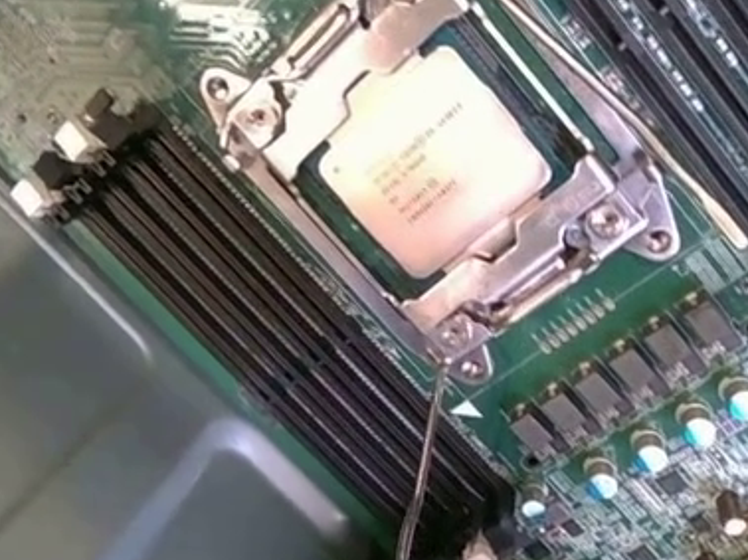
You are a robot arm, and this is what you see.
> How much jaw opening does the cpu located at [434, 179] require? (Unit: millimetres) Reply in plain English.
A gripper closing on the cpu located at [434, 179] needs an opening of about 43 mm.
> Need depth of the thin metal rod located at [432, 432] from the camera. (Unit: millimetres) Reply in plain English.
The thin metal rod located at [432, 432] sits 212 mm from the camera.
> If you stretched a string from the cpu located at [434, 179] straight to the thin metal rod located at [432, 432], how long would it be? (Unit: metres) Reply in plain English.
The vector from the cpu located at [434, 179] to the thin metal rod located at [432, 432] has a length of 0.070 m.
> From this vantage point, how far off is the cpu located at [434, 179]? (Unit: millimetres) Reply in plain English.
In camera coordinates, the cpu located at [434, 179] has a depth of 178 mm.
